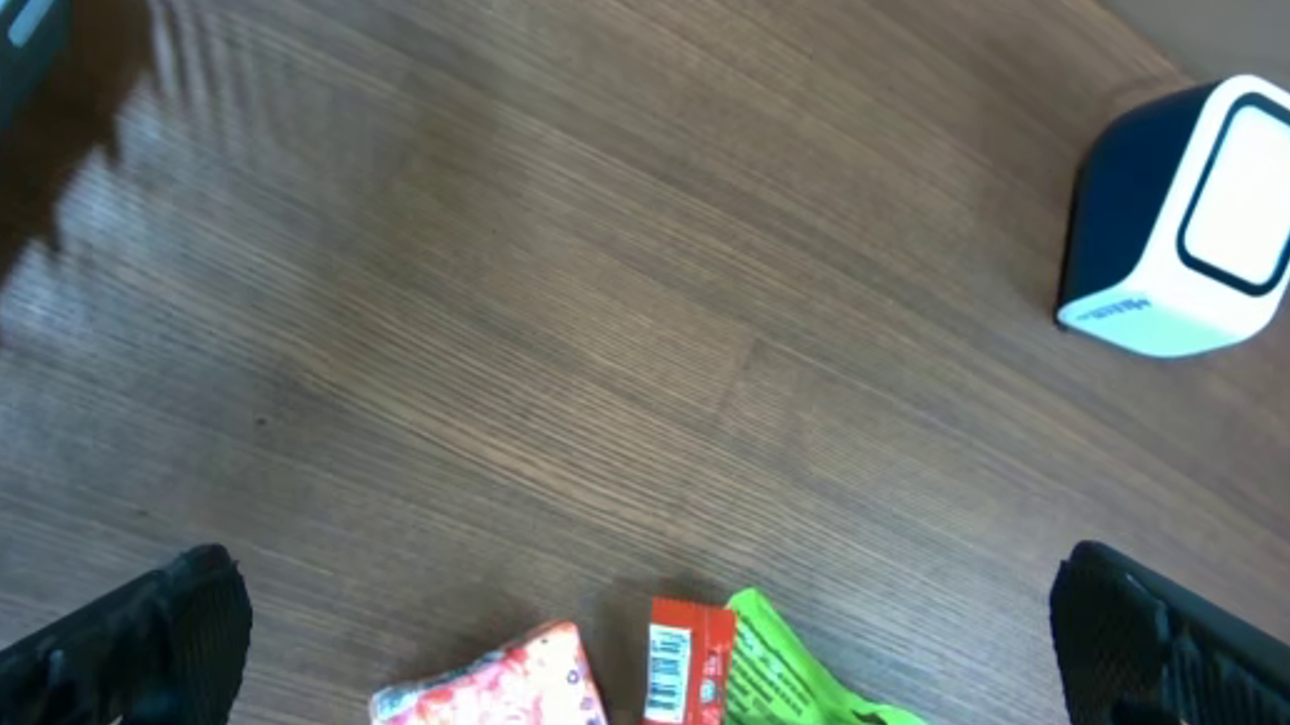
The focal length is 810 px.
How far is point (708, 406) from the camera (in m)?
0.349
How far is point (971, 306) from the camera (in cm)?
40.5
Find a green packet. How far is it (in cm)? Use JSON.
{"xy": [793, 711], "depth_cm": 32.1}
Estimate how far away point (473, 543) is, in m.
0.306
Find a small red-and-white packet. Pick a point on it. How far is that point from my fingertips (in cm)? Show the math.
Where the fingertips would meet: at (645, 589), depth ≈ 9.5 cm
Small red-and-white packet: at (693, 628), depth ≈ 31.0 cm
Forward = object depth - fingertip depth = 31.0 - 9.5 = 21.5 cm
Right of the fingertips ≈ 1.6 cm
Down from the fingertips ≈ 9.1 cm
Straight-line distance = √(forward² + right² + down²) = √(21.5² + 1.6² + 9.1²) = 23.4 cm
